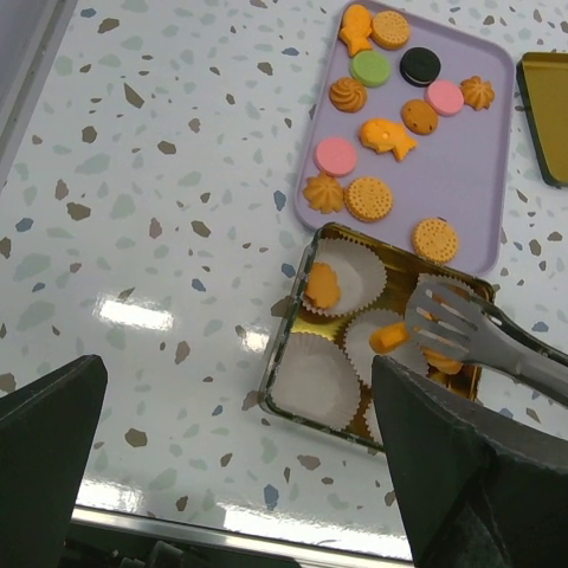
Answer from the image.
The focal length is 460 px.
Which side border of the image, left or right, has less space between it and the small orange cookie at (391, 340)?
Right
Suppose the right side of the image were blacked out. Would the part of the lilac tray at (473, 178) be hidden?
Yes
